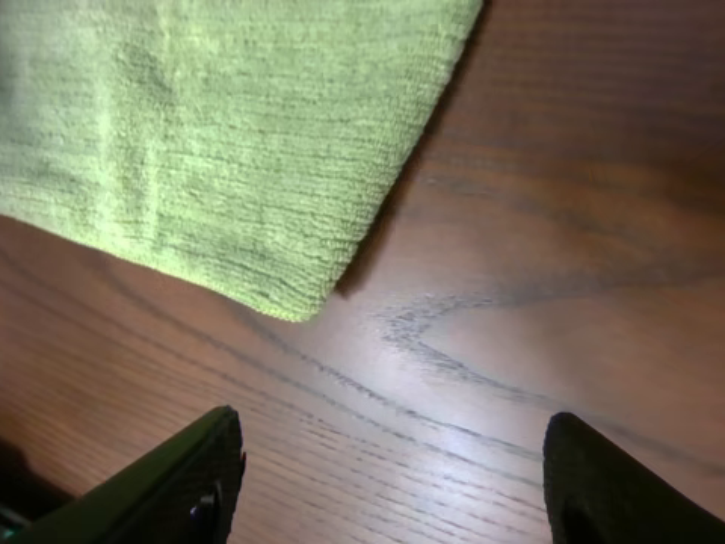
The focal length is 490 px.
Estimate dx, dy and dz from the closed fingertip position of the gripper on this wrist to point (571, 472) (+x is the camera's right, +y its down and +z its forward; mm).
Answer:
(30, 0, -14)

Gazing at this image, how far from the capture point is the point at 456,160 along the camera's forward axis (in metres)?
0.170

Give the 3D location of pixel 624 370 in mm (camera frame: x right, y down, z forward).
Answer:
(86, 32, 155)

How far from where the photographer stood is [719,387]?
0.470 ft

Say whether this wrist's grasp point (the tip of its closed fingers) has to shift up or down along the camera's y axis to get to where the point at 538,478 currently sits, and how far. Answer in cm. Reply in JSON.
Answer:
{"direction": "down", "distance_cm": 4.0}

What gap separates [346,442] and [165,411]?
10.6 centimetres

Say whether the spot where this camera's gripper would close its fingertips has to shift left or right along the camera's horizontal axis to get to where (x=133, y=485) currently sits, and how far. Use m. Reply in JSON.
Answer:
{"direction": "left", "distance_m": 0.035}

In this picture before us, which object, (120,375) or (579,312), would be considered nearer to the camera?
(579,312)

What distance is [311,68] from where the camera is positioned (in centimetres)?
18.7

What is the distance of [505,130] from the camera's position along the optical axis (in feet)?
0.529

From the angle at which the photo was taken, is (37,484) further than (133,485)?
Yes

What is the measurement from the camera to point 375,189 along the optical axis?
18.2 cm

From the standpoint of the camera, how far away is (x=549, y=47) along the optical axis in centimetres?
15.2

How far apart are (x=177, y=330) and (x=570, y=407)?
181 mm

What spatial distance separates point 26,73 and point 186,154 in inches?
4.79

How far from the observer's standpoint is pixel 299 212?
19.6cm

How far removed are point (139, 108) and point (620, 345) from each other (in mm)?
224

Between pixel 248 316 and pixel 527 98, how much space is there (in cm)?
14.6

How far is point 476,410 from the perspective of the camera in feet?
0.590

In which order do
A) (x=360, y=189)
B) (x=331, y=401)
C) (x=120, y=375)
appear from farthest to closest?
(x=120, y=375) > (x=331, y=401) > (x=360, y=189)

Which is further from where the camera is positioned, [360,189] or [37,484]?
[37,484]

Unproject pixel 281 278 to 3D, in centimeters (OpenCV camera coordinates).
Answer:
(-3.1, 0.3, 19.7)

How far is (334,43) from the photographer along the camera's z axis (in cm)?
18.1

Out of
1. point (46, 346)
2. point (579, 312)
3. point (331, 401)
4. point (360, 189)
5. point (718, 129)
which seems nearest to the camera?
point (718, 129)

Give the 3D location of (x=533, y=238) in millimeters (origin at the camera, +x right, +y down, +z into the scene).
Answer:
(58, -11, 162)

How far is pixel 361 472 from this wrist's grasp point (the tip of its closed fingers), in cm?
12.3

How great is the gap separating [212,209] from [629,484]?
0.195m
